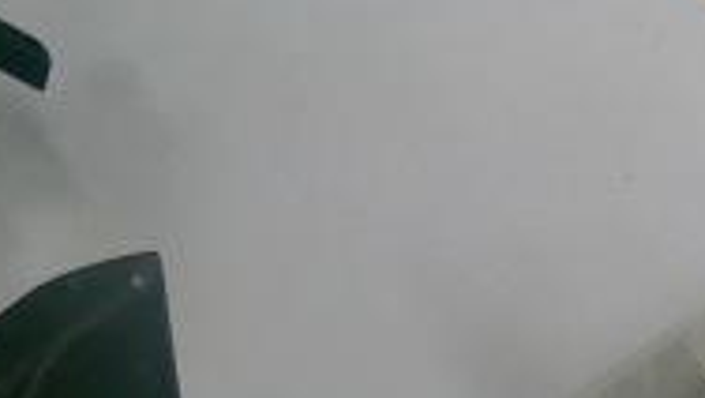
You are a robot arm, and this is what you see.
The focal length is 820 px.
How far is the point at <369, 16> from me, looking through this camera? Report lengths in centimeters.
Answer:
Around 44.9cm.
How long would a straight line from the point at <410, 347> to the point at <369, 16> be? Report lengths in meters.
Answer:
Around 0.203m.
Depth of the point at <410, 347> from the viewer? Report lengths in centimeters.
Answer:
Around 32.0cm.
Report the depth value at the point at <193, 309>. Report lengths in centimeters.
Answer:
Around 34.4cm.
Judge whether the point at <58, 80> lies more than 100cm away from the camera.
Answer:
No.
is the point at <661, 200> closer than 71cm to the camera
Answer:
Yes.
